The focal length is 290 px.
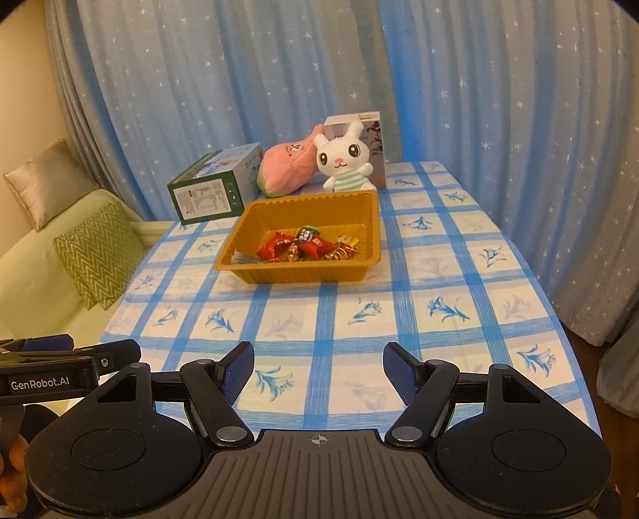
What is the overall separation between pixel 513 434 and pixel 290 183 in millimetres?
741

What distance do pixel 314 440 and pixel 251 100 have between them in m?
1.090

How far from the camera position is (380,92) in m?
0.727

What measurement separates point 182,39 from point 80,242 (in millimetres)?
929

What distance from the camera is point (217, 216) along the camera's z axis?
75.0 centimetres

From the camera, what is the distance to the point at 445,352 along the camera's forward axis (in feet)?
1.164

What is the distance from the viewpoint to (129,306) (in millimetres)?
541

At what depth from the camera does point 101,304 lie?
1091 millimetres

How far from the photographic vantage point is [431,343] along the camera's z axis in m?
0.371

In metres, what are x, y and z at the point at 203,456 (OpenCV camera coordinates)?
(-0.024, 0.037, 0.050)

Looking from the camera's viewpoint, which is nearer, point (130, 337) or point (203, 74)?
point (130, 337)

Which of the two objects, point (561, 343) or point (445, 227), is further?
point (445, 227)

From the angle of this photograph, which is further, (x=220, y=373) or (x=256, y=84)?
(x=256, y=84)

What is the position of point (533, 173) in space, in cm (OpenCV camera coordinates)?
(66.2, -31.7, 70.9)

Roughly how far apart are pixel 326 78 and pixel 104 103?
115.3cm

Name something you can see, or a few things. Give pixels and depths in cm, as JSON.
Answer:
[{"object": "white rabbit plush", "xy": [344, 164], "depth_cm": 62.2}, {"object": "green box", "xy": [212, 190], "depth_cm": 70.2}, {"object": "grey box", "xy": [374, 144], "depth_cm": 65.1}, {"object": "pink plush", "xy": [286, 168], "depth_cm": 71.6}, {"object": "golden-brown plastic tray", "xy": [236, 256], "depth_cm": 48.1}]

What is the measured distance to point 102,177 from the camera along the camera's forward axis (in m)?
1.270

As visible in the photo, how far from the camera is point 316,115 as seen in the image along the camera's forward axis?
890mm
